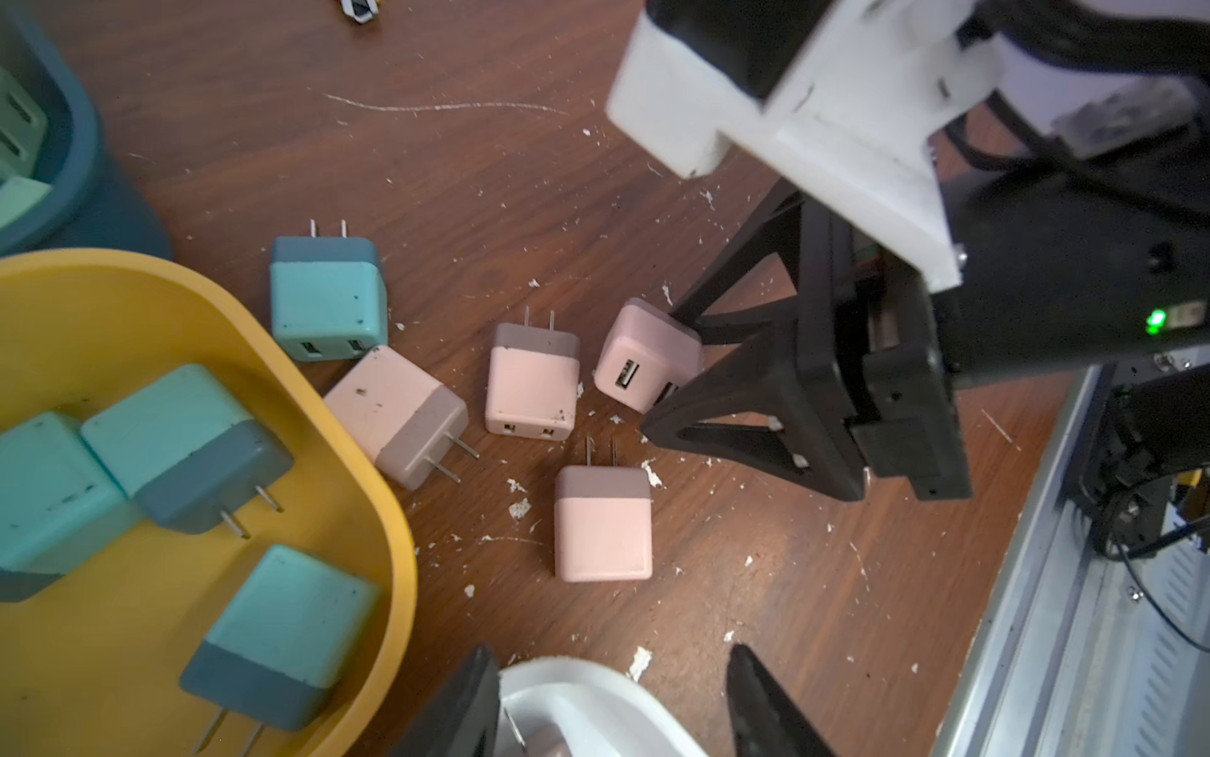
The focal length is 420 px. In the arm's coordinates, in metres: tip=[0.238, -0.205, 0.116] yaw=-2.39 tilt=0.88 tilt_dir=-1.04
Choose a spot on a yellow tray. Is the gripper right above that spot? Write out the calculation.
Yellow tray: pixel (107, 316)
Going straight down, the gripper lands at: (547, 624)
Error right in the image ≈ -0.154 m
Error up in the image ≈ 0.091 m
Image right, in the arm's axes = (cos(yaw), sin(yaw)) = (cos(-2.39), sin(-2.39)) = (-0.731, -0.683)
Image up, in the arm's axes = (-sin(yaw), cos(yaw)) = (0.683, -0.731)
Move = error right × image right + error up × image up = -0.154 × (-0.731, -0.683) + 0.091 × (0.683, -0.731) = (0.175, 0.039) m
New position = tip + move = (0.238, -0.205) + (0.175, 0.039) = (0.413, -0.166) m
Length of the move = √(0.175² + 0.039²) = 0.179 m
Lined up (within 0.02 m)? 0.179 ≥ 0.02, so no
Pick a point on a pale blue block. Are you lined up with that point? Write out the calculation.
Pale blue block: pixel (296, 616)
Going straight down, the gripper lands at: (547, 624)
Error right in the image ≈ -0.087 m
Error up in the image ≈ 0.006 m
Image right, in the arm's axes = (cos(yaw), sin(yaw)) = (cos(-2.39), sin(-2.39)) = (-0.731, -0.683)
Image up, in the arm's axes = (-sin(yaw), cos(yaw)) = (0.683, -0.731)
Move = error right × image right + error up × image up = -0.087 × (-0.731, -0.683) + 0.006 × (0.683, -0.731) = (0.068, 0.055) m
New position = tip + move = (0.238, -0.205) + (0.068, 0.055) = (0.306, -0.150) m
Length of the move = √(0.068² + 0.055²) = 0.087 m
Lined up (within 0.02 m)? 0.087 ≥ 0.02, so no
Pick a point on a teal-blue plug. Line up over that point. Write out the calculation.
Teal-blue plug: pixel (325, 272)
Going straight down, the gripper lands at: (547, 624)
Error right in the image ≈ -0.105 m
Error up in the image ≈ 0.131 m
Image right, in the arm's axes = (cos(yaw), sin(yaw)) = (cos(-2.39), sin(-2.39)) = (-0.731, -0.683)
Image up, in the arm's axes = (-sin(yaw), cos(yaw)) = (0.683, -0.731)
Move = error right × image right + error up × image up = -0.105 × (-0.731, -0.683) + 0.131 × (0.683, -0.731) = (0.166, -0.024) m
New position = tip + move = (0.238, -0.205) + (0.166, -0.024) = (0.404, -0.229) m
Length of the move = √(0.166² + (-0.024)²) = 0.168 m
Already lined up (within 0.02 m)? 0.168 ≥ 0.02, so no
